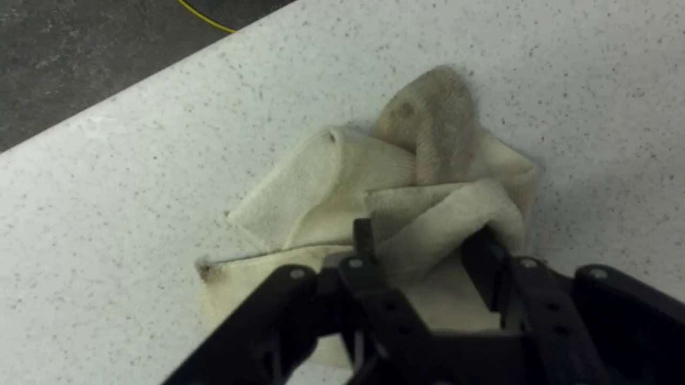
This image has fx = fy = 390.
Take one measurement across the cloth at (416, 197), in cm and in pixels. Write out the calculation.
True size ≈ 14.8 cm
Opposite edges: (248, 196), (532, 199)
Size in pixels = √((532 - 248)² + (199 - 196)²) = 284 px
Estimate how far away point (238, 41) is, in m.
0.194
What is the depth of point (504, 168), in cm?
19.8
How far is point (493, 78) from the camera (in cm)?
20.3
